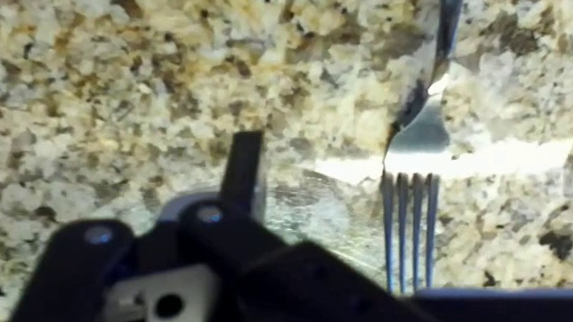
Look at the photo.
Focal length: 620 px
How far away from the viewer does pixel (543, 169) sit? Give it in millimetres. Approximately 255 millimetres.
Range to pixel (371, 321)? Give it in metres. Roughly 0.082 metres.
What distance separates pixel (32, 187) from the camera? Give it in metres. Around 0.242 metres.
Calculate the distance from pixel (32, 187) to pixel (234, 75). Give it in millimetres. It's about 88 millimetres.
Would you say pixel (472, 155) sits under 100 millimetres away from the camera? Nope.
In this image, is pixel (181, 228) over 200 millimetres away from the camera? Nope.
